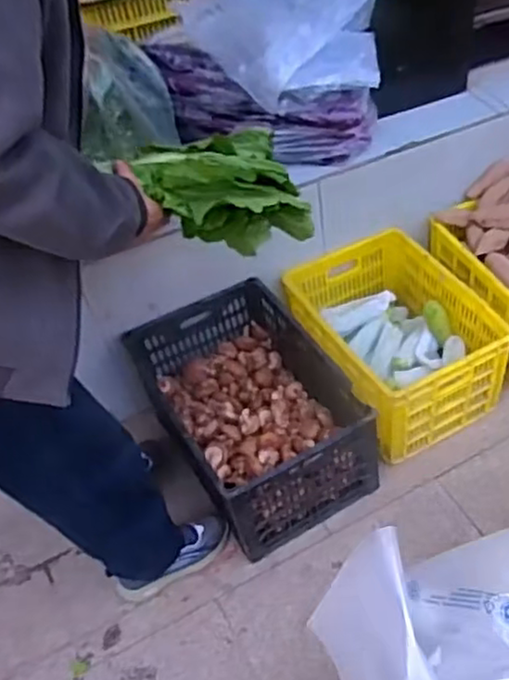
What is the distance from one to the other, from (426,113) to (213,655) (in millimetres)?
1480

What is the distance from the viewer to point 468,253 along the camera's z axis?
177.6 cm

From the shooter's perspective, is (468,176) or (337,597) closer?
(337,597)

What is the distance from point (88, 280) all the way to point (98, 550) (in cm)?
59.4

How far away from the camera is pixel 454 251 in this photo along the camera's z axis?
1.810 meters

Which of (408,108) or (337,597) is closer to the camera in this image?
(337,597)

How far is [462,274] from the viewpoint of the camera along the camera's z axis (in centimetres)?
182.1

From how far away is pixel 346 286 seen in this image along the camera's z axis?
6.180 feet

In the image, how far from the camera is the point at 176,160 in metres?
1.052

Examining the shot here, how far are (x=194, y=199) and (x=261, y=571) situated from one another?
84.4 centimetres

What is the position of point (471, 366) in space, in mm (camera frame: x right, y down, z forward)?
(515, 63, 1524)

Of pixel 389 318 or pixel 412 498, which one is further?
pixel 389 318

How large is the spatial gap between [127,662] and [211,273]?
36.00 inches

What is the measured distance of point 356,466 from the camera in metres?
1.515

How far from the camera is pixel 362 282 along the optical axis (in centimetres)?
190.6

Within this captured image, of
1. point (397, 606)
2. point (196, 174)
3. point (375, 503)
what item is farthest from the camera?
point (375, 503)

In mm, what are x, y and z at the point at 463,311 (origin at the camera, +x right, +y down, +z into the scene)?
(543, -73, 1690)

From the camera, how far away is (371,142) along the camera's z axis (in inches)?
65.84

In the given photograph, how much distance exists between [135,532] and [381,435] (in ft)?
2.001

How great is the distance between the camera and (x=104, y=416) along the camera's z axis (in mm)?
1149

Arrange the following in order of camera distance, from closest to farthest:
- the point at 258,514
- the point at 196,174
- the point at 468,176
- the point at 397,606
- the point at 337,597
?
the point at 397,606 → the point at 337,597 → the point at 196,174 → the point at 258,514 → the point at 468,176

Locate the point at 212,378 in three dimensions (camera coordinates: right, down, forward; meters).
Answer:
(-0.097, 0.110, 1.776)

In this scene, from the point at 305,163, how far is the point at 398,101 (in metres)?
0.413
